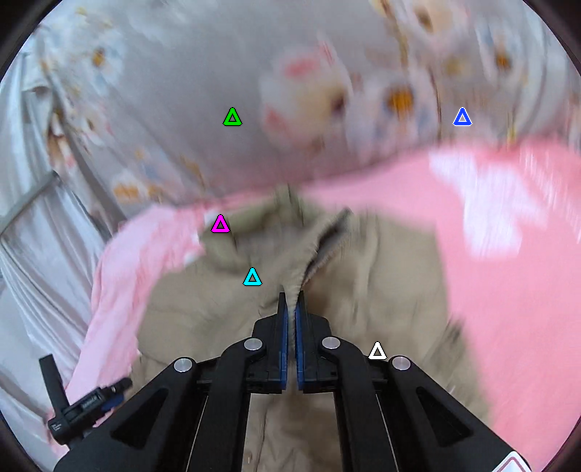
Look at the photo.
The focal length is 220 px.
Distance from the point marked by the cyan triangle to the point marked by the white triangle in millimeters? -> About 224mm.
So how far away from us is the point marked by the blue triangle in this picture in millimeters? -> About 332mm.
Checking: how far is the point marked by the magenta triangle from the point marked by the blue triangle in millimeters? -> About 572mm.
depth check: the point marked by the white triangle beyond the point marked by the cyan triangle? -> No.
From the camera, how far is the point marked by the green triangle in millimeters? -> About 357mm.
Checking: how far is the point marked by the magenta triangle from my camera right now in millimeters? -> About 400mm.
